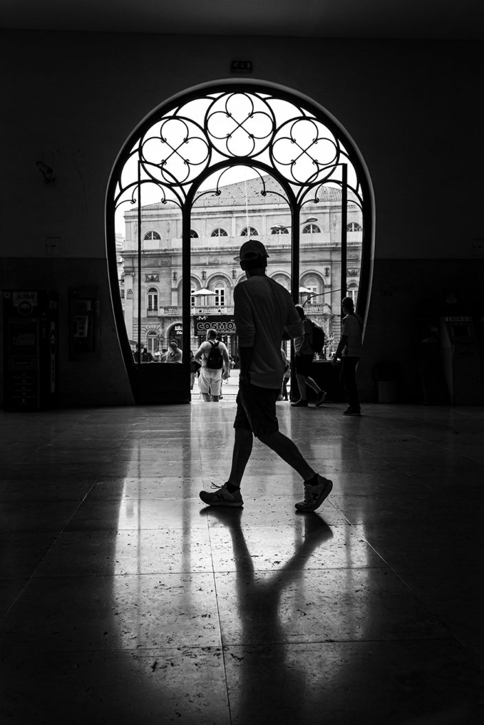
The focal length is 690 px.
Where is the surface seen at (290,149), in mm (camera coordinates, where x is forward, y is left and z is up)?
(10500, -733, 3256)

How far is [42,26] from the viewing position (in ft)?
32.3

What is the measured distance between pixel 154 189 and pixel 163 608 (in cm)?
877

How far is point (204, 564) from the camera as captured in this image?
111 inches

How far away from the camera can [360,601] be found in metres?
2.40

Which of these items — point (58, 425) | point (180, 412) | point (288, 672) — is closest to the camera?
point (288, 672)

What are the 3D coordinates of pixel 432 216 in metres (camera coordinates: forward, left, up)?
(10.43, -2.88, 2.21)

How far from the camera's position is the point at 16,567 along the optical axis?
9.06 ft

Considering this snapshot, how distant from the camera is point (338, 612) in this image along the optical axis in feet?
7.55

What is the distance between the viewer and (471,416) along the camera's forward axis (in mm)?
8609

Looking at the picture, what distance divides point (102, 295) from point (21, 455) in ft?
16.0

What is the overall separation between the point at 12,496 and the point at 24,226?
22.4 ft

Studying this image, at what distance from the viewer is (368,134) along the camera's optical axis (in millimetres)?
10344

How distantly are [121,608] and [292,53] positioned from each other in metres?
9.68

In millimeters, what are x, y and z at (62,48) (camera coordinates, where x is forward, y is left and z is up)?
(10008, 2614, 4570)

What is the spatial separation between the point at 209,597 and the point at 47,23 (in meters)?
9.61

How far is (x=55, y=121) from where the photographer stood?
10031 mm

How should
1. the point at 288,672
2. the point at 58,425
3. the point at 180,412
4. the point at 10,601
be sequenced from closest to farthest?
the point at 288,672 → the point at 10,601 → the point at 58,425 → the point at 180,412

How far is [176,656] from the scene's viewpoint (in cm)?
198

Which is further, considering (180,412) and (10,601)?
(180,412)

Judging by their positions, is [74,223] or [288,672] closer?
[288,672]

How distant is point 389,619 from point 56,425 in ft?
19.8
